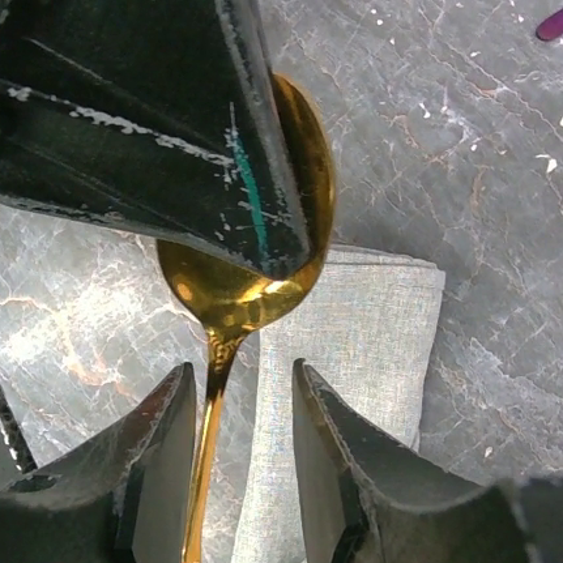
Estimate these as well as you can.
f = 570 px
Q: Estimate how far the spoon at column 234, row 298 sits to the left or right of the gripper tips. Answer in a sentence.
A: The lateral shift required before the jaws line up with the spoon at column 234, row 298 is 0.2 cm to the left.
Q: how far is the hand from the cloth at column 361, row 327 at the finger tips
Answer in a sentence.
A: The straight-line distance between the gripper tips and the cloth is 14.7 cm.
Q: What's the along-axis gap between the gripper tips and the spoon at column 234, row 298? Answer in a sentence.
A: Along the tool axis, the spoon at column 234, row 298 sits beyond the tool tip by 1.2 cm.
